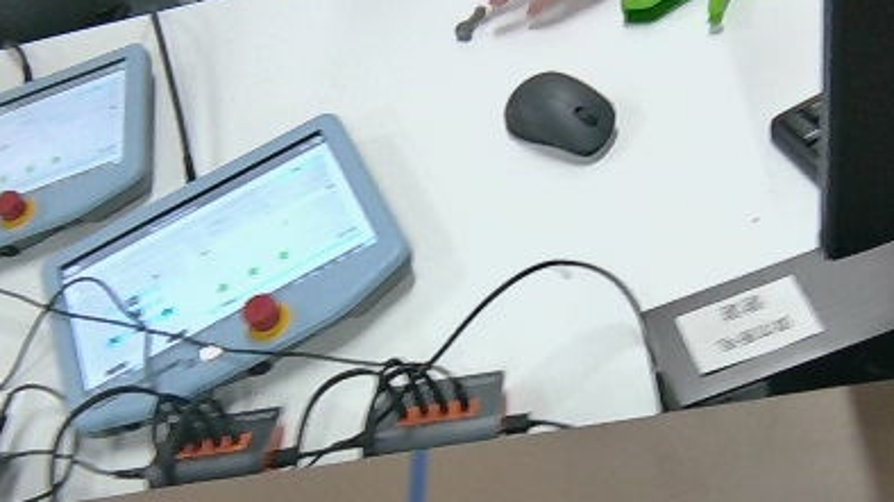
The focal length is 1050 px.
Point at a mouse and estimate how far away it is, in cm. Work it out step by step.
Position in the image: (559, 112)
Edge pixels: (549, 147), (575, 79)
Size in pixels = sqrt((575 - 549)**2 + (147 - 79)**2) = 73 px
Actual size ~ 6.1 cm
Distance from the camera = focal length * actual size / size in pixels = 1050 * 6.1 / 73 = 87.7 cm
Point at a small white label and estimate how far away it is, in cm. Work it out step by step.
Position in the image: (772, 316)
Edge pixels: (688, 347), (809, 303)
Size in pixels = sqrt((809 - 688)**2 + (347 - 303)**2) = 129 px
Actual size ~ 8.1 cm
Distance from the camera = focal length * actual size / size in pixels = 1050 * 8.1 / 129 = 65.9 cm
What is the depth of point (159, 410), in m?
0.754
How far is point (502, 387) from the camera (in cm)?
73.5
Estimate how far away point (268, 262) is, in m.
0.852
